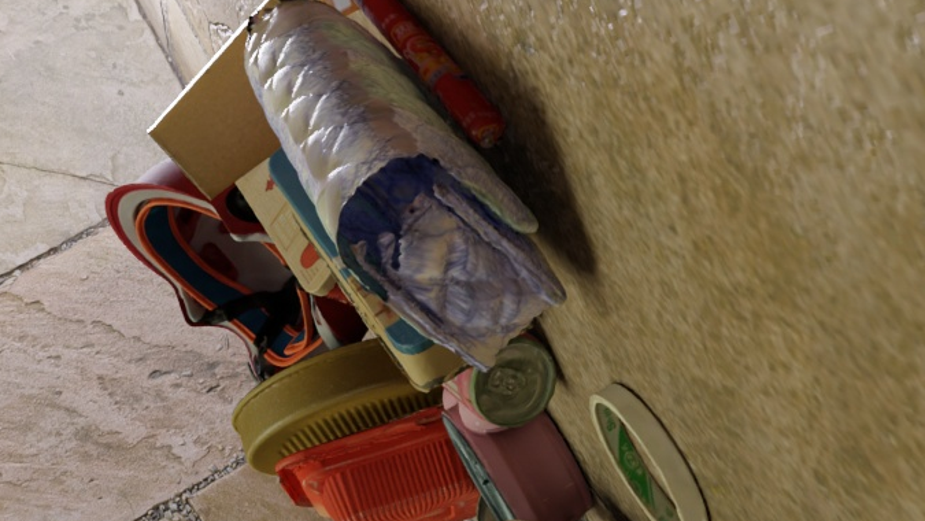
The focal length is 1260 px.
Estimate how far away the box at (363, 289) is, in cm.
73.0
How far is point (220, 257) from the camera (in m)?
0.98
